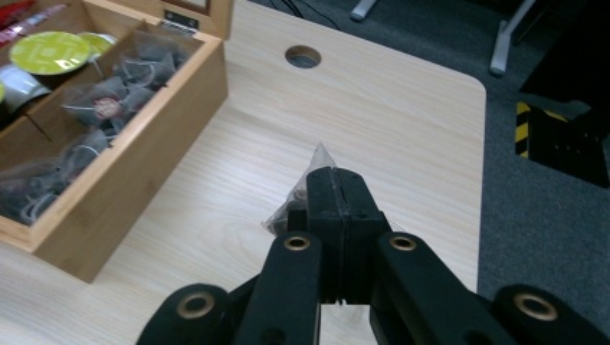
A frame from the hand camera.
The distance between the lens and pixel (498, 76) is 158.9 centimetres.
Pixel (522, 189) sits 121.6 centimetres from the camera.
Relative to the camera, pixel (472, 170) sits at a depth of 35.7 centimetres.
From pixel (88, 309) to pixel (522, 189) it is 142.0 centimetres.
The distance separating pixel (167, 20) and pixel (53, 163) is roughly 16.9 centimetres.
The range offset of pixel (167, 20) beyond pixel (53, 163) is 6.0 centimetres.
